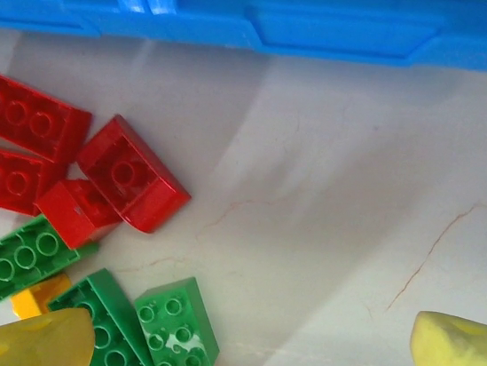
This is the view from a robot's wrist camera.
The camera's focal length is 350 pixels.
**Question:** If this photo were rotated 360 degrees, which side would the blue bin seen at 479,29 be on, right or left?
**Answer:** right

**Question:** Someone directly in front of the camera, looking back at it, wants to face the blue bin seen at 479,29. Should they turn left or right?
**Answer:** left

